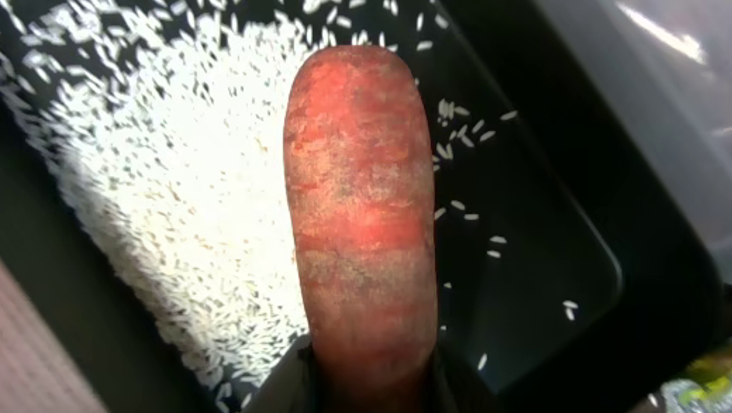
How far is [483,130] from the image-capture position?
0.608 feet

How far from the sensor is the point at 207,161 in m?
0.18

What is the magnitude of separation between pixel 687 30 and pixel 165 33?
0.718 ft

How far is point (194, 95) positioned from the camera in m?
0.18

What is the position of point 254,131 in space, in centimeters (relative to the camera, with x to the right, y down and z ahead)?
(-4.4, -2.9, 17.8)

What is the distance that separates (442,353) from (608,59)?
0.546 ft

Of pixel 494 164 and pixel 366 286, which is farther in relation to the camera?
pixel 494 164

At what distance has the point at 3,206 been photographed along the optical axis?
150mm

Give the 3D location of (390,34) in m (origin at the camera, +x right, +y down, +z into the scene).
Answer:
(0.010, -0.069, 0.183)

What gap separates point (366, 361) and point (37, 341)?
6.27 inches

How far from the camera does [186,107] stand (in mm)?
177

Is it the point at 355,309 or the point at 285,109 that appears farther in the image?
the point at 285,109

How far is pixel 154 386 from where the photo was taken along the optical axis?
164 millimetres

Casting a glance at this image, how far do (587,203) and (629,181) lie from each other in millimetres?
28

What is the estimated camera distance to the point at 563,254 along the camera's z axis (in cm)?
18.7

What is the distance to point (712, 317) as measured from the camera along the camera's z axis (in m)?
0.15

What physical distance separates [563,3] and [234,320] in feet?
0.61

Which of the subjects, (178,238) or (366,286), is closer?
(366,286)

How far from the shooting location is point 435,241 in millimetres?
183

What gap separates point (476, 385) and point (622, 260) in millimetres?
145

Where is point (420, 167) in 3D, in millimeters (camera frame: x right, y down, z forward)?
(9, -7, 80)
